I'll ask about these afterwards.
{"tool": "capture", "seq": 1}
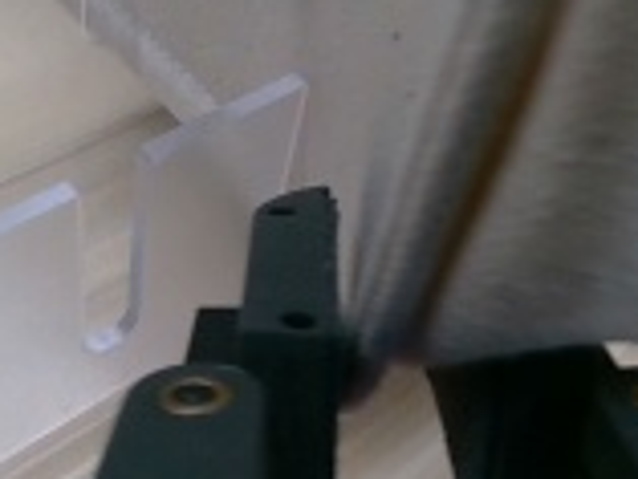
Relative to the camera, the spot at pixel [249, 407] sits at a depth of 7.4 cm.
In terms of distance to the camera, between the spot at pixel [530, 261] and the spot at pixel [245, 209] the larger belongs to the spot at pixel [245, 209].
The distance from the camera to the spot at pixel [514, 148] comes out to 7.8 cm.
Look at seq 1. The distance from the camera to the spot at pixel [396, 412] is 17.8 cm.
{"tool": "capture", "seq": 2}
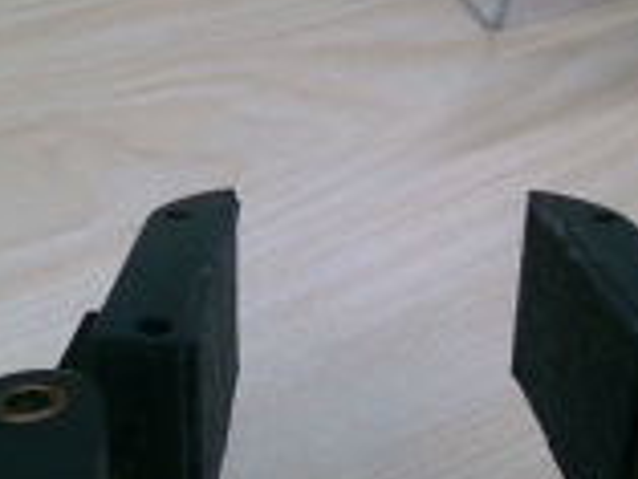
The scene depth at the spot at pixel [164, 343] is 7.8 cm.
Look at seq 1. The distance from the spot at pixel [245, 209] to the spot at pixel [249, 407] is 7.2 cm.
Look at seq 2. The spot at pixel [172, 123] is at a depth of 19.4 cm.
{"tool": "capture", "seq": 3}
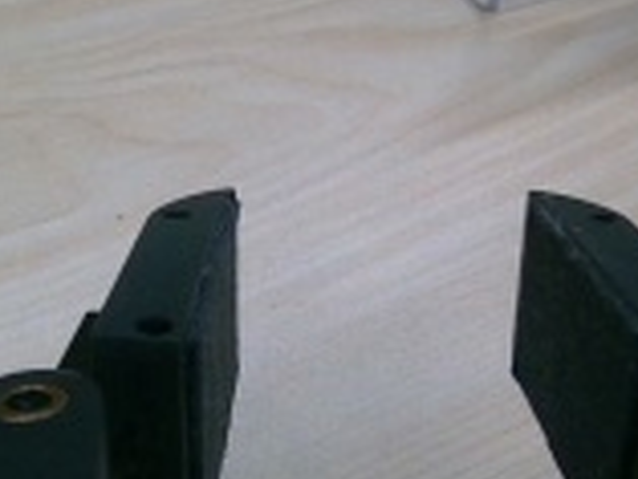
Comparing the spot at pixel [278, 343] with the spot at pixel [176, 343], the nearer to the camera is the spot at pixel [176, 343].
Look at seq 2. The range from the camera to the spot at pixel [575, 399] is 9.3 cm.
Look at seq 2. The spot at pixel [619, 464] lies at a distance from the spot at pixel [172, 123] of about 13.6 cm.
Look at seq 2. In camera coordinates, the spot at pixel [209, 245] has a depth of 9.7 cm.
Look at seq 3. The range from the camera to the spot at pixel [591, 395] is 9.0 cm.
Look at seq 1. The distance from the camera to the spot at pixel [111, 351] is 15.4 cm.
